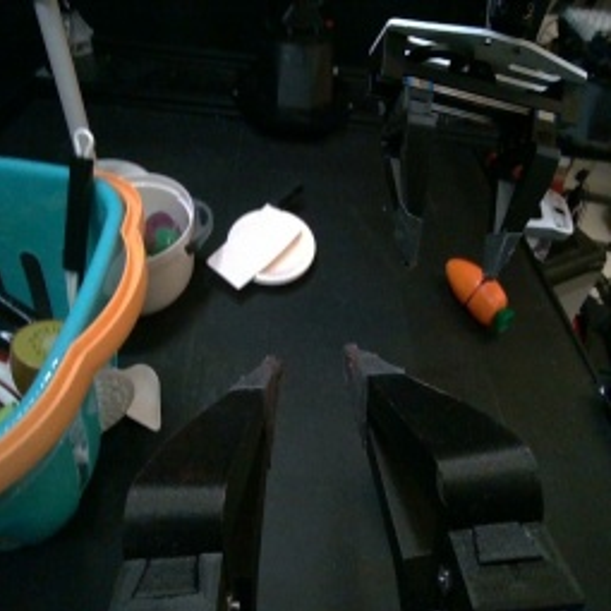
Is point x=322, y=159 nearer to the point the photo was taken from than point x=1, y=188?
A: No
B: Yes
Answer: A
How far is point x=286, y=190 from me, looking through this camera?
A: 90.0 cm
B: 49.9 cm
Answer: B
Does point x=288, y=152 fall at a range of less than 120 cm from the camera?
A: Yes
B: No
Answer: A
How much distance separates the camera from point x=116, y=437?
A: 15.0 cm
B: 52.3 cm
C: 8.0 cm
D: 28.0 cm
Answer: D
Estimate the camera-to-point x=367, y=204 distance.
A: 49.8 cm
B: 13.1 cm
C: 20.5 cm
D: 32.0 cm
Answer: A
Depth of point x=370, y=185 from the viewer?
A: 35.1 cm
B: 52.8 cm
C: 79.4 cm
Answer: B
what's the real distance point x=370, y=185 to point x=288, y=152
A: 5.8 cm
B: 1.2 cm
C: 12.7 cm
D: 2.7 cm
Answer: C
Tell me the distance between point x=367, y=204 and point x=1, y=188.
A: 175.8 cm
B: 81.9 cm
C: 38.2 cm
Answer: C
